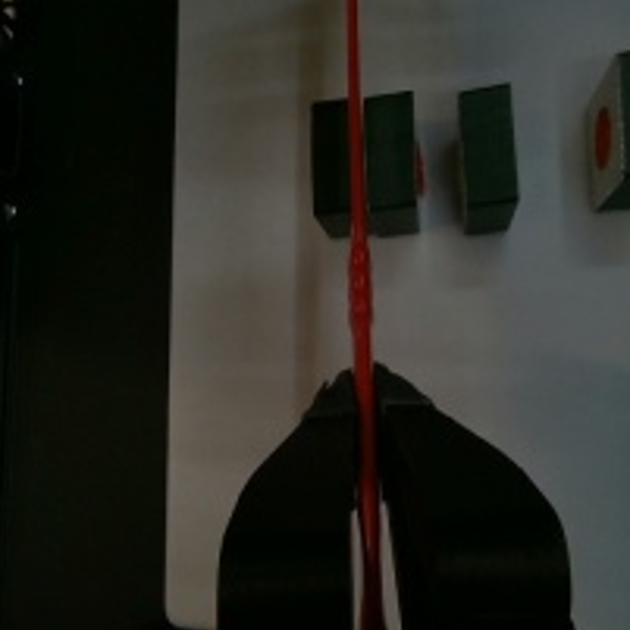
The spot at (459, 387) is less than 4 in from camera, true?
No

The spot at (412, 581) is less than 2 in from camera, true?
No

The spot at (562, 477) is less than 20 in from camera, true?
Yes

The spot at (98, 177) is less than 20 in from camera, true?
Yes

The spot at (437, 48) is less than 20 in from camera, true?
Yes

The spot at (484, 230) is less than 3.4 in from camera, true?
No

